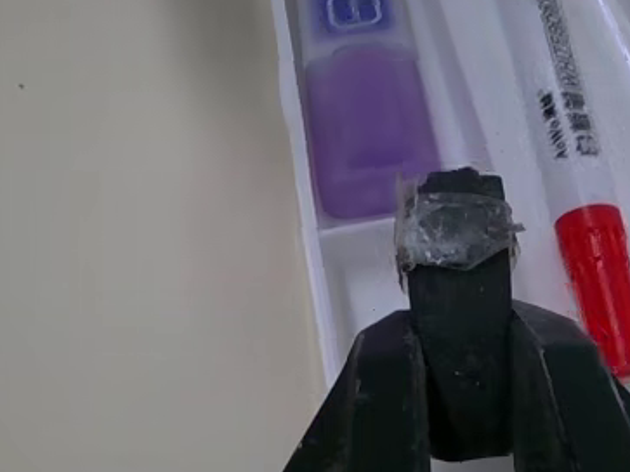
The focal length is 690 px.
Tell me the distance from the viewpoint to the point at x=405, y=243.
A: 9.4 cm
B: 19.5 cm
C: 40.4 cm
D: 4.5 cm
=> A: 9.4 cm
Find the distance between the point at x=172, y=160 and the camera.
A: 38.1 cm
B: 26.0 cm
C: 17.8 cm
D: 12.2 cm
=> C: 17.8 cm
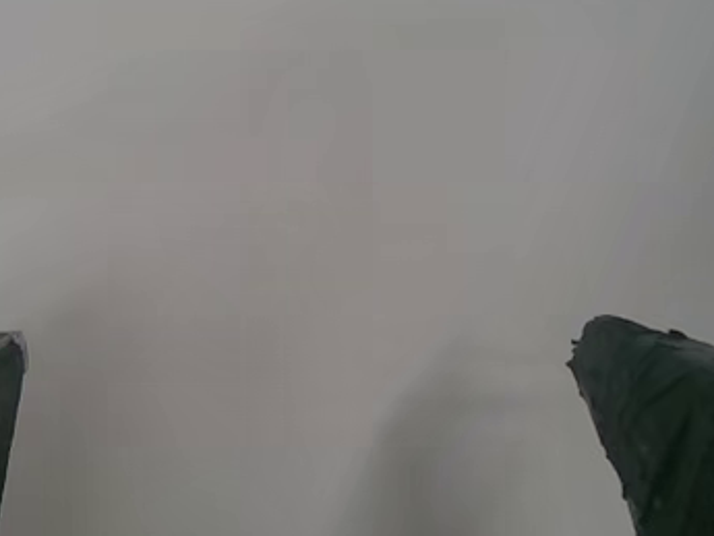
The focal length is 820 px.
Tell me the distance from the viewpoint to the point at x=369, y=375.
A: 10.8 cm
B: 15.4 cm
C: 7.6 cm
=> B: 15.4 cm
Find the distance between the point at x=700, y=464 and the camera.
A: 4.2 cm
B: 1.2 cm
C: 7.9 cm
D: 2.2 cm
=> C: 7.9 cm
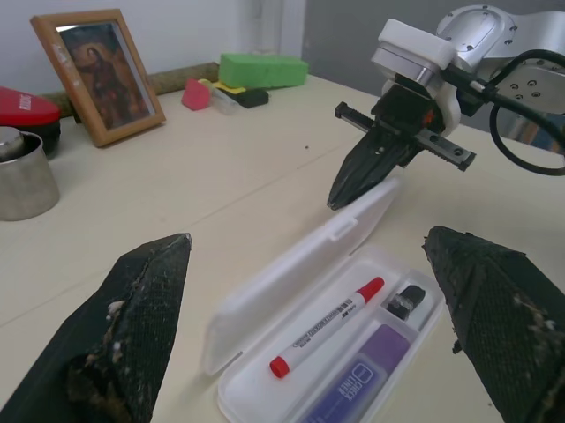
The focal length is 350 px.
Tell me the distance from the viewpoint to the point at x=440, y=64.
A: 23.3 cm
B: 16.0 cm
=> A: 23.3 cm
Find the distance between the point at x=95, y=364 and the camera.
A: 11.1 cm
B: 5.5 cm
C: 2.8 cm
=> B: 5.5 cm
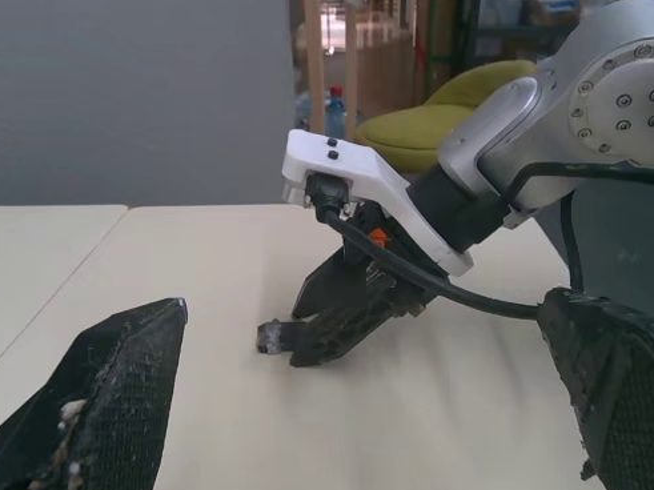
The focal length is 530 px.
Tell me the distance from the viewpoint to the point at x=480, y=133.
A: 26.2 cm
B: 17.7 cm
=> A: 26.2 cm
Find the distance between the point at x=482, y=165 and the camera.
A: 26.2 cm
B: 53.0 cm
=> A: 26.2 cm
